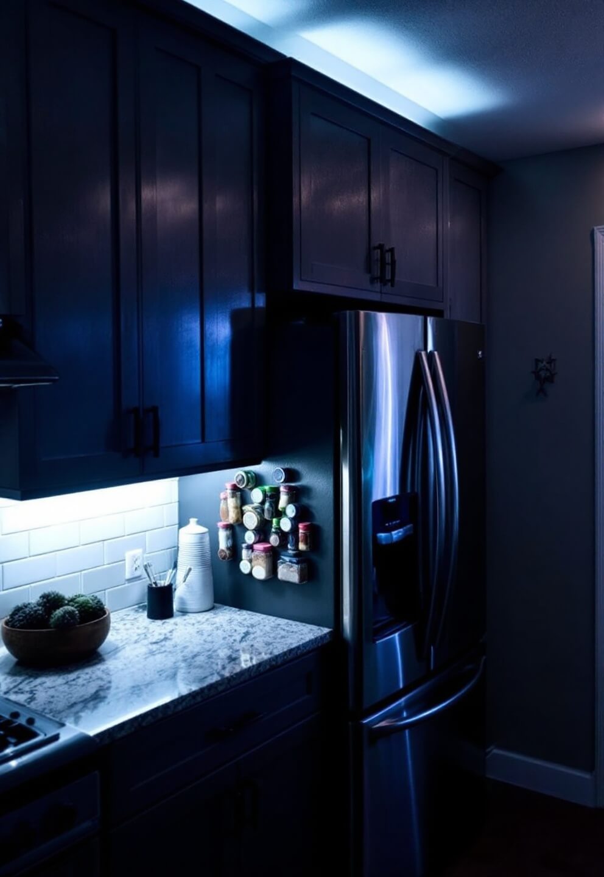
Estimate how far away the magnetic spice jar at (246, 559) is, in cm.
236.9
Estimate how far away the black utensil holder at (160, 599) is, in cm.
228.7
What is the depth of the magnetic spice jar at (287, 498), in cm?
229.3
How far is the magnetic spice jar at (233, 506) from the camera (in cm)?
237.7
